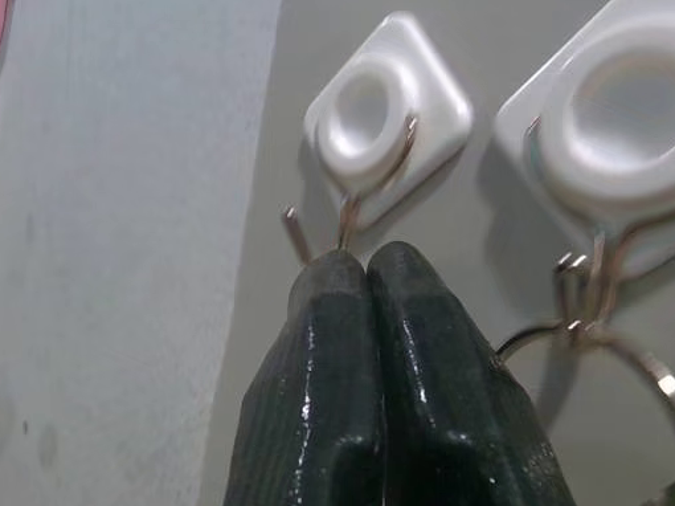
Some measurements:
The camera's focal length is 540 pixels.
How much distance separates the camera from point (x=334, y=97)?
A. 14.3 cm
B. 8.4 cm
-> A
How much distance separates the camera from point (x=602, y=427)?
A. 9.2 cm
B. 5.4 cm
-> A
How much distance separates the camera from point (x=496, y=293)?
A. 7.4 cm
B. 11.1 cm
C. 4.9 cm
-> B
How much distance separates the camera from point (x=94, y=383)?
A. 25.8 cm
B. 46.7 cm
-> A
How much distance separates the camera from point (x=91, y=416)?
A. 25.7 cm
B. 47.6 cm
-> A
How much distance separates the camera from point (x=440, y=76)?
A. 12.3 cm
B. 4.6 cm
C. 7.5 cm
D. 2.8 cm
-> A
